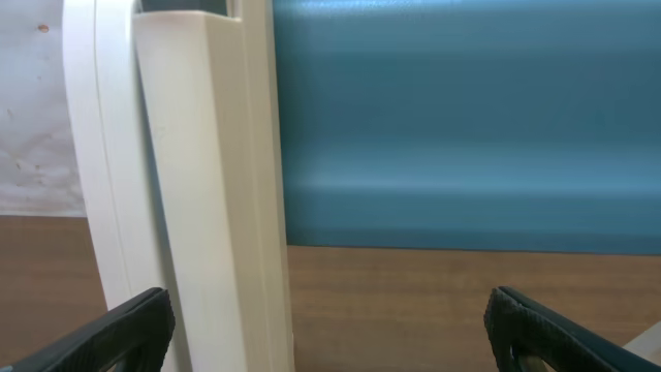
I want to know how far point [57, 130] is from point [20, 138]. Report lengths in centimeters.
=> 5.9
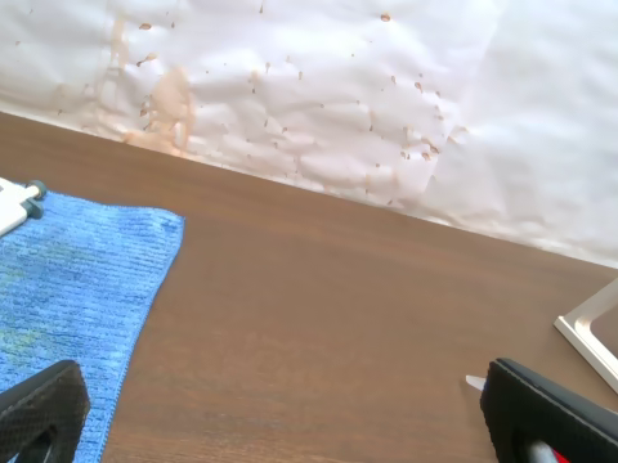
I want to know how far the pale stained wall at [322, 90] is from the cloth at [13, 322]. Report lengths in centimeters.
=> 45.0
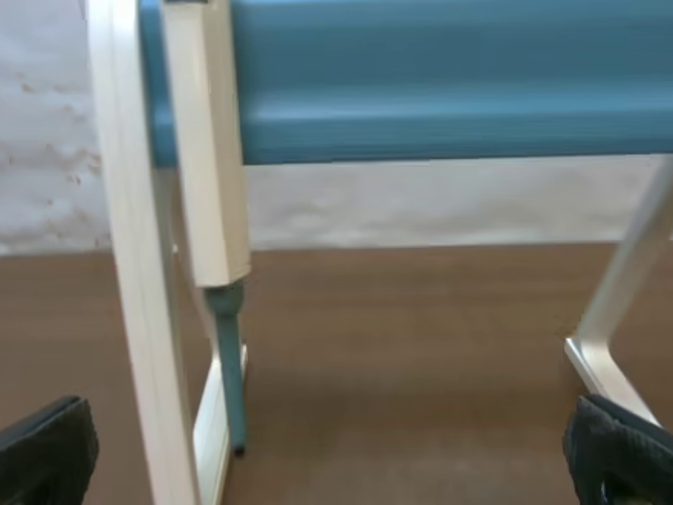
I want to know how far point [75, 332] is from the pipette at [210, 170]. Report lengths in centimeters.
=> 33.5
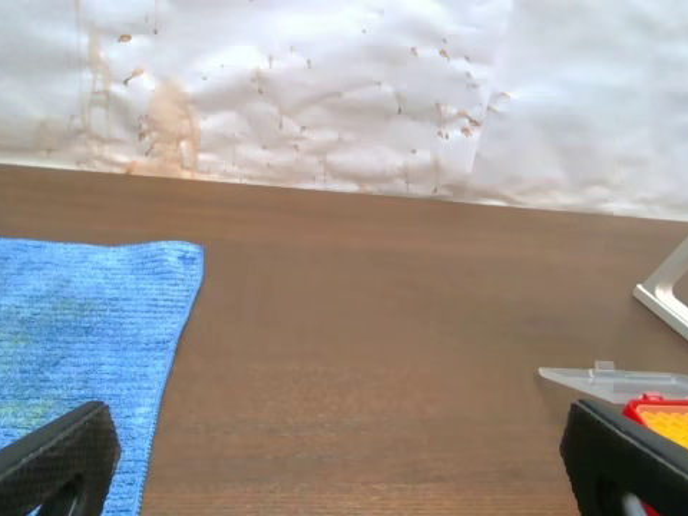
I want to know how far point [221, 231] is from the cloth at [10, 360]. Report lengths in centimeters.
=> 23.0
